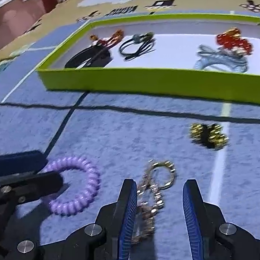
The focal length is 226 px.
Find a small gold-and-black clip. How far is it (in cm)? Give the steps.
Position in the image: (207, 135)
Opposite edges: (189, 135), (227, 136)
Size in pixels = sqrt((227 - 189)^2 + (136 - 135)^2) = 38 px
True size ≈ 3.0 cm
Distance from the camera = focal length * true size / size in pixels = 226 * 3.0 / 38 = 17.8 cm
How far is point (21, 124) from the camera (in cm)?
23.5
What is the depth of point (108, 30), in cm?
34.8
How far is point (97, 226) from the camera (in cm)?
7.9
